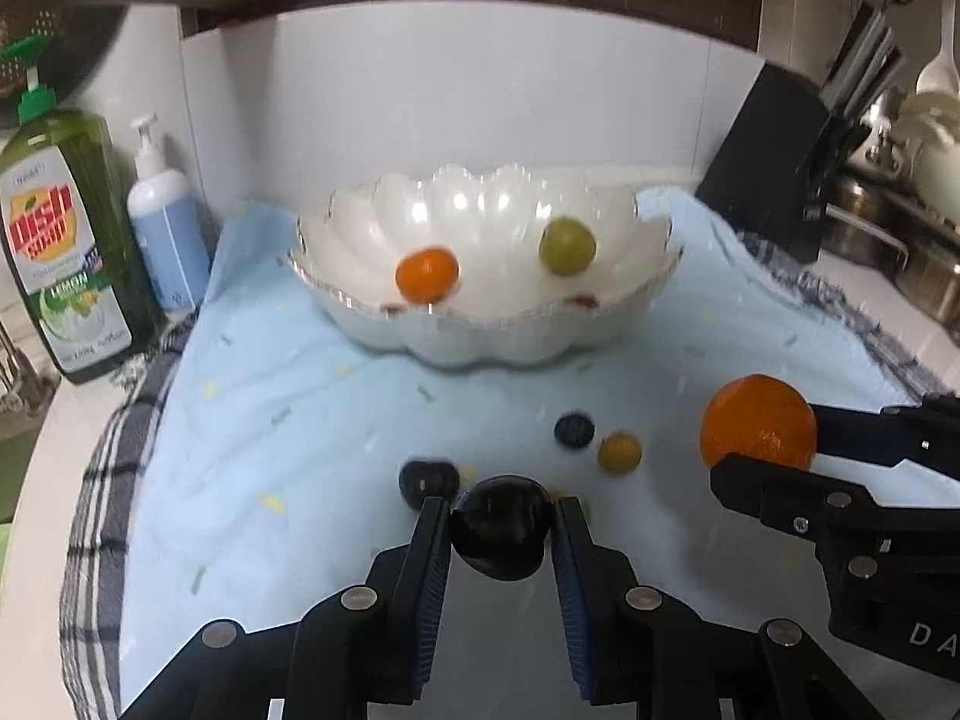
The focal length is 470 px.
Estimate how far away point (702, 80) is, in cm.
47.5
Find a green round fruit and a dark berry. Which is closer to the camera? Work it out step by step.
Green round fruit: at (567, 245), depth ≈ 36.4 cm
Dark berry: at (422, 480), depth ≈ 21.3 cm
Comparison: 21.3 < 36.4
Closer: dark berry
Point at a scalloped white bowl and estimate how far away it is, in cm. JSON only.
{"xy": [525, 317], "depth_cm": 23.2}
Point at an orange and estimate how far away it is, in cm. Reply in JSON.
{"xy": [758, 418], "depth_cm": 13.7}
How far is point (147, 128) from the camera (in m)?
0.251
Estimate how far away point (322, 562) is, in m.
0.195
